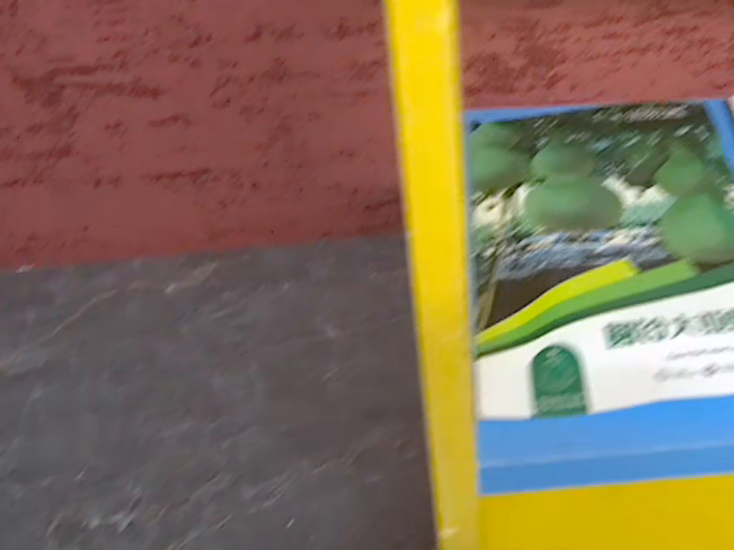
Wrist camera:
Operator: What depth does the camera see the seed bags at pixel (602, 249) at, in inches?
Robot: 10.3 in
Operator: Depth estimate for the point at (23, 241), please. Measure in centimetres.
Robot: 57.6 cm
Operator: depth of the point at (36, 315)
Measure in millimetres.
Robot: 534 mm
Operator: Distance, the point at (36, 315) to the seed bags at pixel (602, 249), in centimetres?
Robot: 38.8 cm
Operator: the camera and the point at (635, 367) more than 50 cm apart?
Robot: no
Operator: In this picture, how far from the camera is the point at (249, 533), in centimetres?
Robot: 38.5 cm
